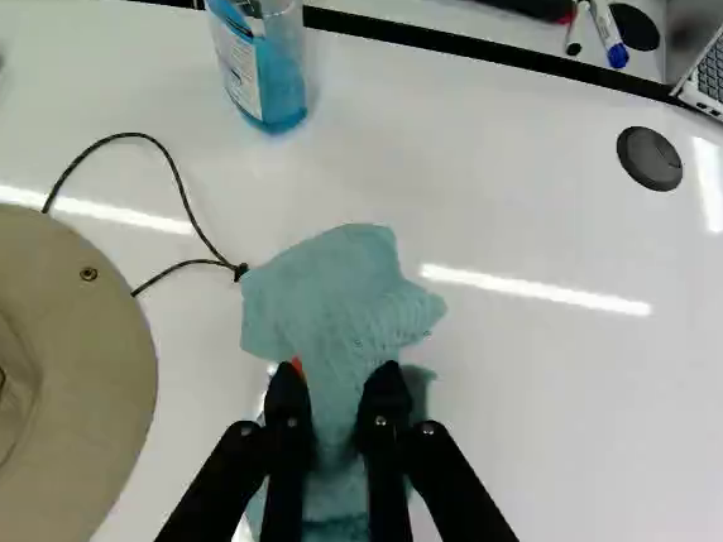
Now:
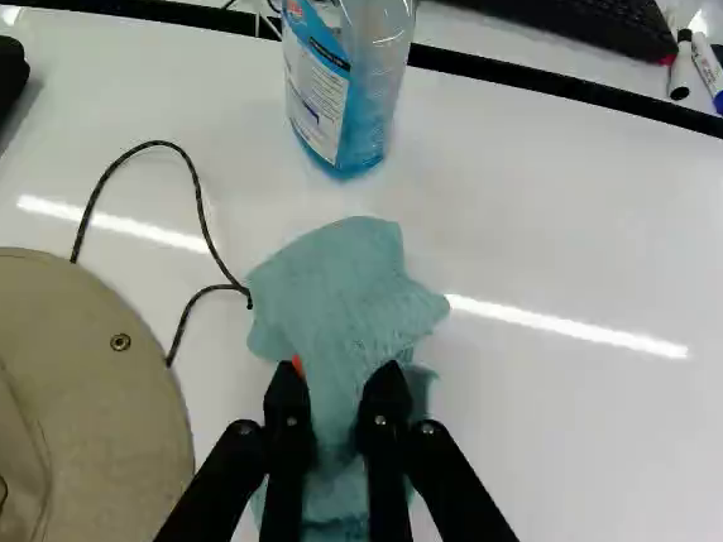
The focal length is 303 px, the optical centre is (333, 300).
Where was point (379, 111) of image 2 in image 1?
[294, 72]
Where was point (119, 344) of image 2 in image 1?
[88, 275]
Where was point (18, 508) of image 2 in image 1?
[16, 391]
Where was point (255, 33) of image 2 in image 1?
[194, 5]
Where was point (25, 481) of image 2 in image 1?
[19, 371]
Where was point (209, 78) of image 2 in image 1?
[151, 49]
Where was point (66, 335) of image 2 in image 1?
[43, 270]
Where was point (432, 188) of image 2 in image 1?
[350, 140]
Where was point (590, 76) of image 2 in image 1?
[493, 37]
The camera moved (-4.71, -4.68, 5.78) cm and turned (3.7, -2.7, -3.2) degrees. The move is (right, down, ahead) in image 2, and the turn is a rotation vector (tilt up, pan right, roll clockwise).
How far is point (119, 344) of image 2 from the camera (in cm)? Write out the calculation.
Match in image 1: (88, 275)
Lens distortion: small
With the camera's turn undone = (88, 275) rotated by (-3.7, 2.7, 3.2) degrees = (113, 282)
Disparity in y = 282 - 344 = -62 px
Pixels from centre = 282 - 300 = -18 px
Depth = (focal length · move down - pixels from centre · move ahead) / disparity = (303 · (-4.68) - (-18) · 5.78) / (-62) = (-1418.04 - (-104.04)) / (-62) = -1314 / (-62) = 21.2 cm
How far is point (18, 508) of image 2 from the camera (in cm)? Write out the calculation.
Match in image 1: (16, 391)
Lens distortion: too large to triangulate
Depth ≈ 15.6 cm
